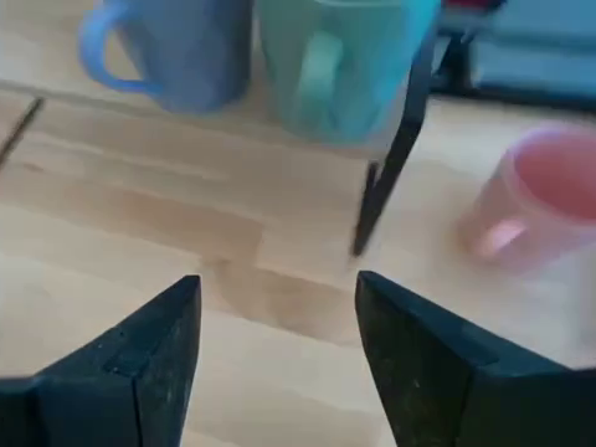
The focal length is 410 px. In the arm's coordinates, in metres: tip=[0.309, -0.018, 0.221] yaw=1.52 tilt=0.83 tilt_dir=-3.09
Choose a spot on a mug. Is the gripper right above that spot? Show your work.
Mug: at (185, 36)
Spot straight below the gripper: (286, 381)
Offset right in the image ≈ -0.042 m
Offset up in the image ≈ 0.142 m
Image right, in the arm's axes = (cos(yaw), sin(yaw)) = (cos(1.52), sin(1.52)) = (0.051, 0.999)
Image up, in the arm's axes = (-sin(yaw), cos(yaw)) = (-0.999, 0.051)
Move = offset right × image right + offset up × image up = -0.042 × (0.051, 0.999) + 0.142 × (-0.999, 0.051) = (-0.144, -0.035) m
Goal = tip + move = (0.309, -0.018) + (-0.144, -0.035) = (0.165, -0.053) m
Length of the move = √((-0.144)² + (-0.035)²) = 0.148 m
Lined up (within 0.02 m)? 0.148 ≥ 0.02, so no
